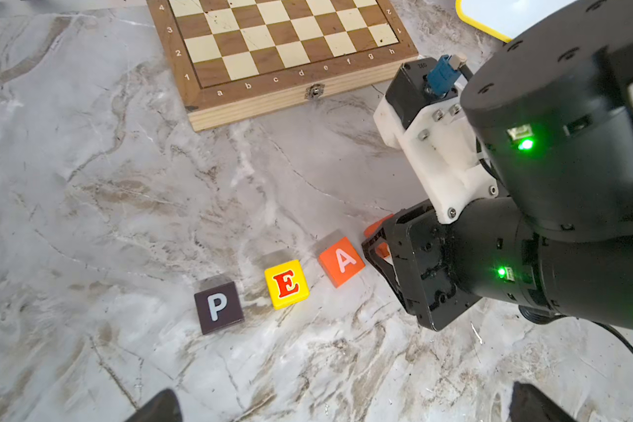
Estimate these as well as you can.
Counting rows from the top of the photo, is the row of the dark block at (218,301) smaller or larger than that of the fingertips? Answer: smaller
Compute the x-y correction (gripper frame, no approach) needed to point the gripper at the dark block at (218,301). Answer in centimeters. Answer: 9.8 cm to the left and 7.8 cm down
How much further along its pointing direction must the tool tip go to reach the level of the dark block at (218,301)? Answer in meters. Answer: 0.133 m
